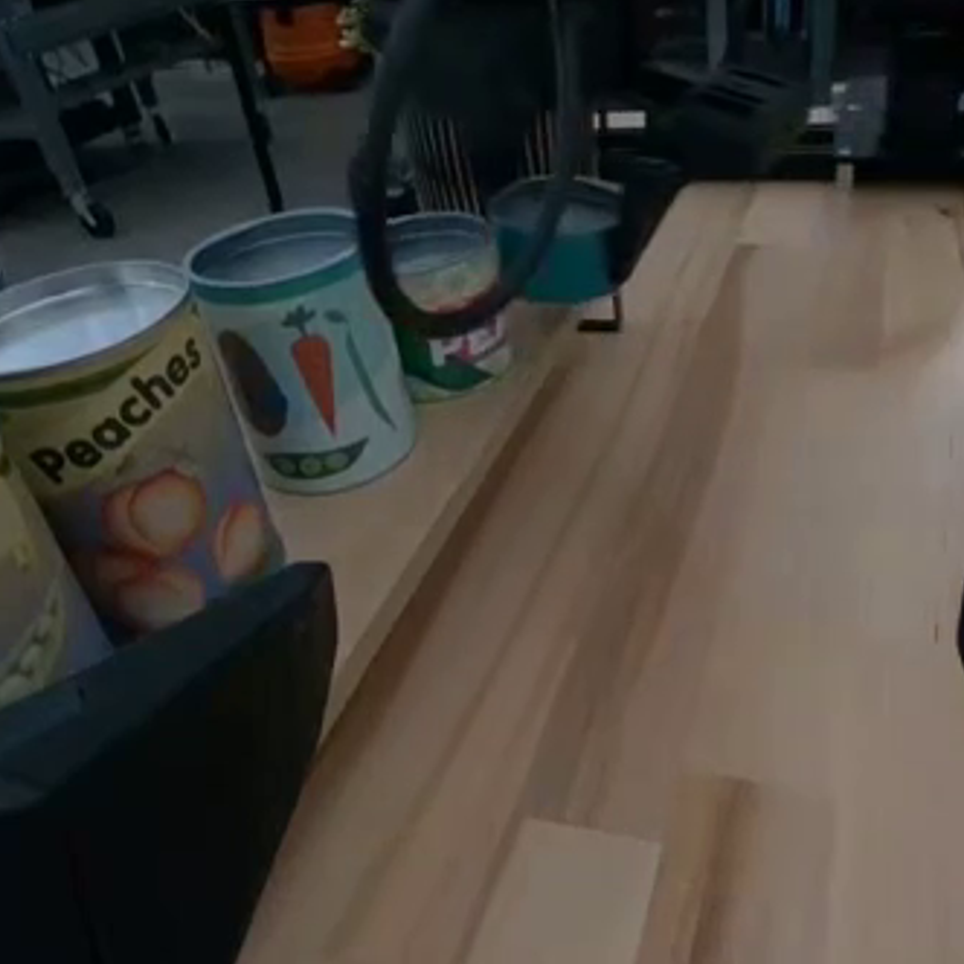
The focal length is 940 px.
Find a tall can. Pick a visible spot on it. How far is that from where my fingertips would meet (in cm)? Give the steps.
Where the fingertips would meet: pixel (670, 620), depth ~ 11.0 cm
Tall can: pixel (297, 320), depth ~ 30.0 cm
Ahead = object depth - fingertip depth = 30.0 - 11.0 = 19.0 cm
Right of the fingertips ~ -10.1 cm
Down from the fingertips ~ -6.2 cm
Distance = sqrt(ahead**2 + right**2 + down**2) = sqrt(19.0**2 + (-10.1)**2 + (-6.2)**2) = 22.4 cm
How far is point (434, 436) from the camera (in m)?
0.368
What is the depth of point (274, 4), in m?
3.556
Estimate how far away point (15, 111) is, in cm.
342.1
